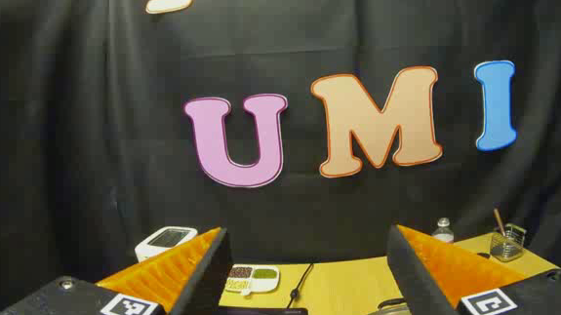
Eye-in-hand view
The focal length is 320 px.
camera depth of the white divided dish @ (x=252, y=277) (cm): 83.9
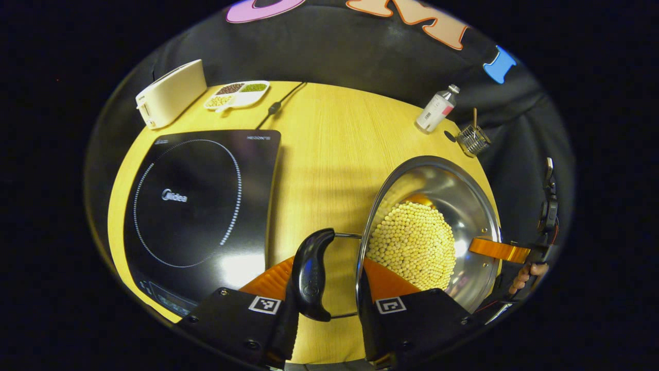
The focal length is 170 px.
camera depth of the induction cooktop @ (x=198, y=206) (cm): 14.2
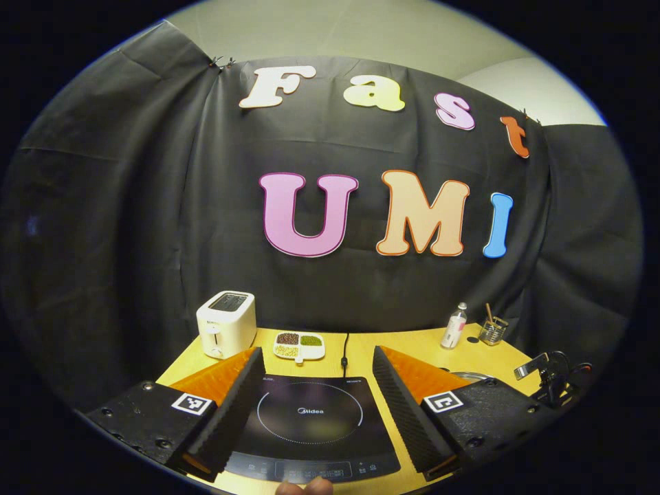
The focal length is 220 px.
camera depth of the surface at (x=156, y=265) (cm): 55.3
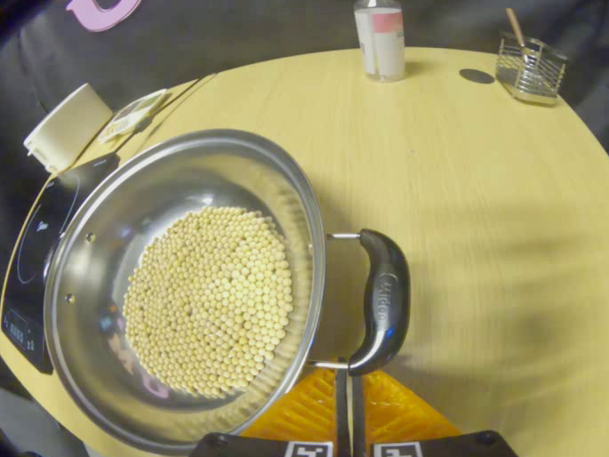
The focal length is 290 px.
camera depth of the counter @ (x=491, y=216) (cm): 20.1
